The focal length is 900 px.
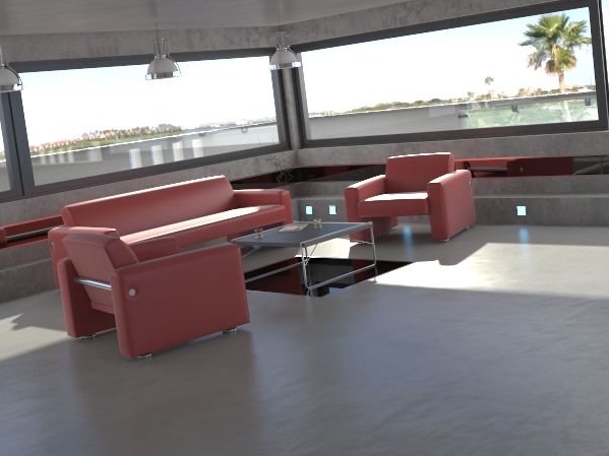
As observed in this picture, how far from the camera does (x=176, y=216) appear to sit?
10.3 m

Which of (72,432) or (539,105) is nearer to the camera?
(72,432)

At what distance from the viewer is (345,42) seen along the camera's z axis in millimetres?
12118

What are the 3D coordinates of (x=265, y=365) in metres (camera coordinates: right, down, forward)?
(-0.25, 0.91, 6.07)

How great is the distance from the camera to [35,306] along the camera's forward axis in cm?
897

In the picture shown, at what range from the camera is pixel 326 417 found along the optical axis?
195 inches

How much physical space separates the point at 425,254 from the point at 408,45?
3.53 metres

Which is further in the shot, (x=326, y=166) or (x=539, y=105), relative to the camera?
(x=326, y=166)

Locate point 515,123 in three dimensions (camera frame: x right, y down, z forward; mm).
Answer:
(2530, -1251, 10656)

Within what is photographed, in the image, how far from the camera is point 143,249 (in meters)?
7.60

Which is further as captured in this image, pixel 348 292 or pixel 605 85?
pixel 605 85

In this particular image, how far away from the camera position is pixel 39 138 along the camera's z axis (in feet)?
33.4

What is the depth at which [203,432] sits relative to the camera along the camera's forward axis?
499 centimetres

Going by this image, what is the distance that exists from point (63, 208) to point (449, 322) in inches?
186

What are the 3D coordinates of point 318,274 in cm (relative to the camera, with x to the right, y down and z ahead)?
(14, 45, 880)

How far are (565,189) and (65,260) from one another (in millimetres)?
5725

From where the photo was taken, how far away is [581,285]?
710 cm

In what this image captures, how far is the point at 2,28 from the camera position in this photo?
806 centimetres

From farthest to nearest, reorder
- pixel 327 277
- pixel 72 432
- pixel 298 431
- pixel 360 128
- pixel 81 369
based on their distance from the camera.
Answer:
pixel 360 128 → pixel 327 277 → pixel 81 369 → pixel 72 432 → pixel 298 431

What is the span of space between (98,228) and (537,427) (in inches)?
221

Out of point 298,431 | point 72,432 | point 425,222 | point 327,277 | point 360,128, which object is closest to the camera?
point 298,431

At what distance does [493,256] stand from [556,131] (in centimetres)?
238

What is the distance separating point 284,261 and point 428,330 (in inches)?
139
